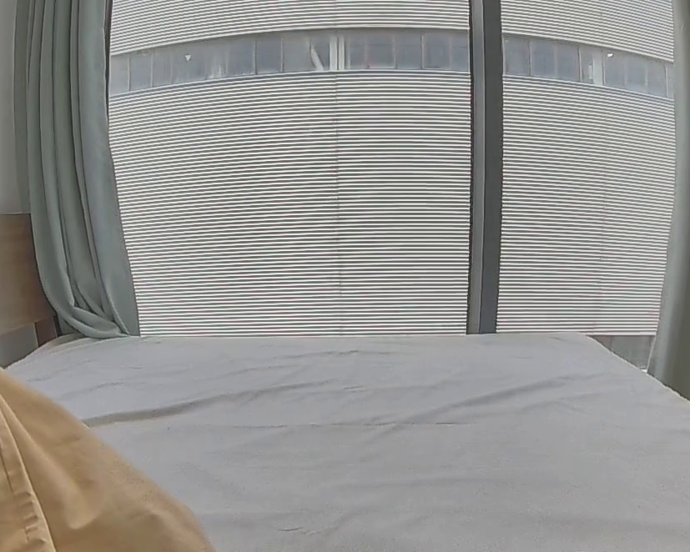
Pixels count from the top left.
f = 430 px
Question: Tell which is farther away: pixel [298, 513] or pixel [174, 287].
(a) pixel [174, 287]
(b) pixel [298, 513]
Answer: (a)

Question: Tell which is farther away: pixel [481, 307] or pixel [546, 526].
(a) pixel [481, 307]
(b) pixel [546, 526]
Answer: (a)

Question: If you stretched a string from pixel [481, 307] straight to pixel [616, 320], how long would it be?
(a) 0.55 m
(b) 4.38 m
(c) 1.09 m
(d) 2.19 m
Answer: (a)

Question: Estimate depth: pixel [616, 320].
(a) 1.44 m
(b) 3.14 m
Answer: (a)

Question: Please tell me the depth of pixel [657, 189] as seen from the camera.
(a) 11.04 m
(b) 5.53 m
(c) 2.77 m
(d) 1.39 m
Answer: (d)

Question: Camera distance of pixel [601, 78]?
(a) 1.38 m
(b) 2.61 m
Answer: (a)

